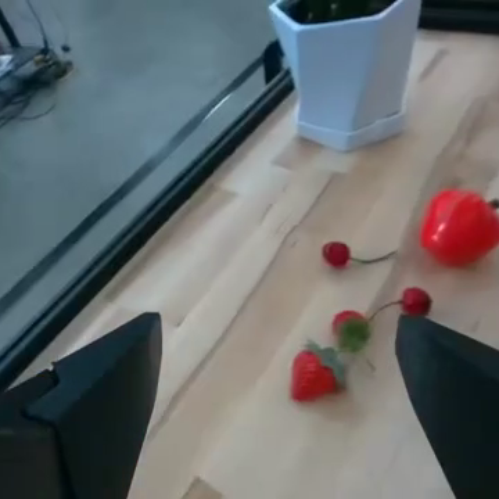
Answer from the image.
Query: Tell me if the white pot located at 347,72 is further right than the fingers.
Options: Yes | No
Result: Yes
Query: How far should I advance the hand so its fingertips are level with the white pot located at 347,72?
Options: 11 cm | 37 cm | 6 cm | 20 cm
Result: 37 cm
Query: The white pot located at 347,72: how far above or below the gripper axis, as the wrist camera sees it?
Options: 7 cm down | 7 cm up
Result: 7 cm up
